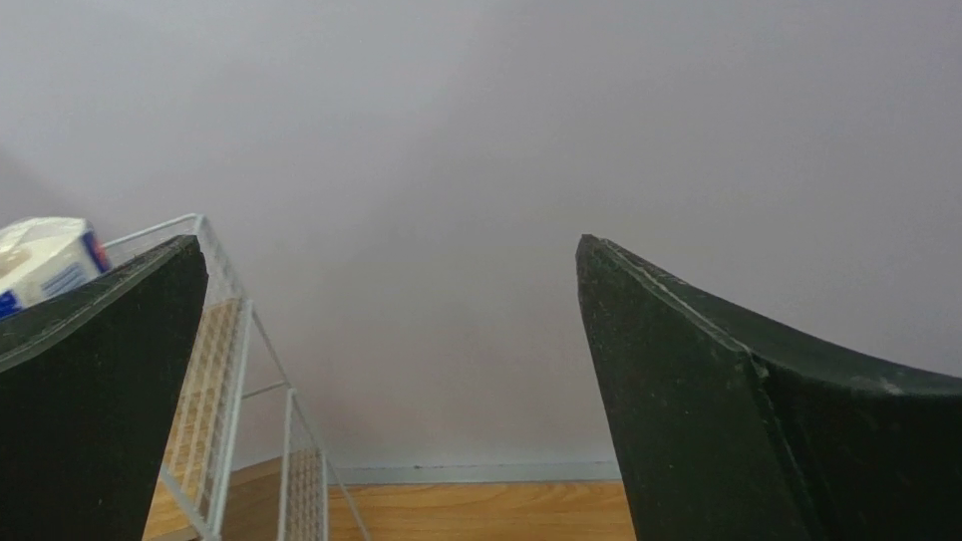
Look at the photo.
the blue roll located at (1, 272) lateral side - Left.
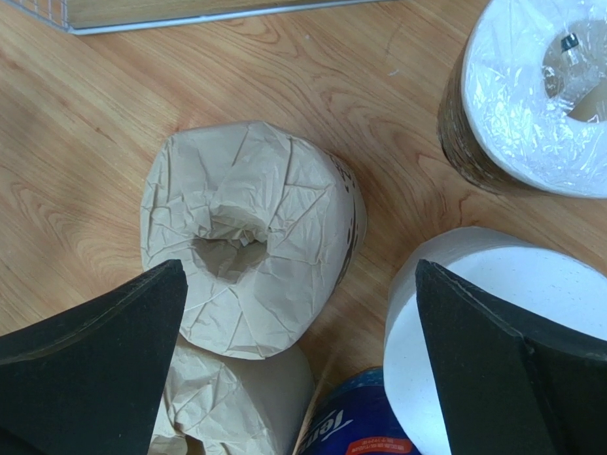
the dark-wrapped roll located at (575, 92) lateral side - Right.
